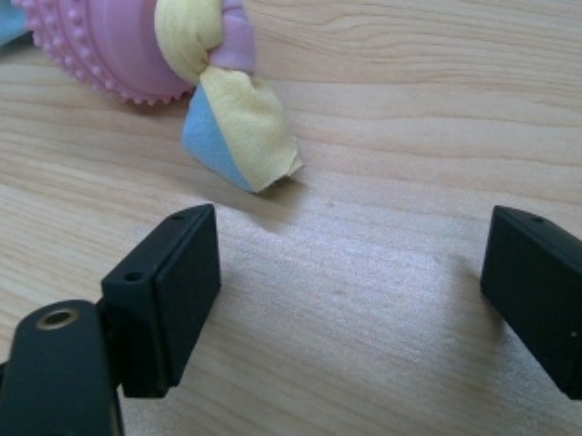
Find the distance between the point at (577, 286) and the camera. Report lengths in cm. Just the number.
6.0
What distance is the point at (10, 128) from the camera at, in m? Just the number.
0.136
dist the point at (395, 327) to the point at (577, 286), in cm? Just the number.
4.4
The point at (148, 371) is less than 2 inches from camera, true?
Nope
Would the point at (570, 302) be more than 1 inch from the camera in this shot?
Yep
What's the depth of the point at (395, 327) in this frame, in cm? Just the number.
9.6
